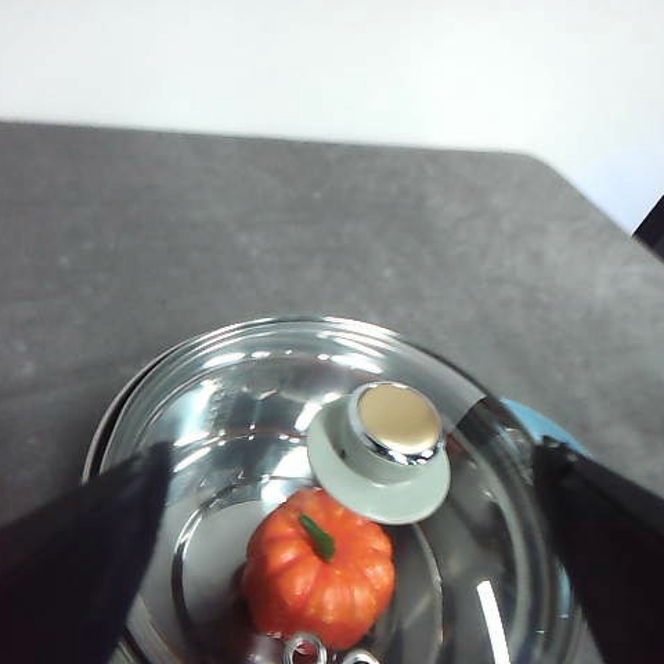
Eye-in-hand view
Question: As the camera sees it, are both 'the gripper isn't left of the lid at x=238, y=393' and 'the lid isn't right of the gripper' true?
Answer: yes

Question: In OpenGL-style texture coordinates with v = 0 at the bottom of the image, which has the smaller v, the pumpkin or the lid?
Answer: the pumpkin

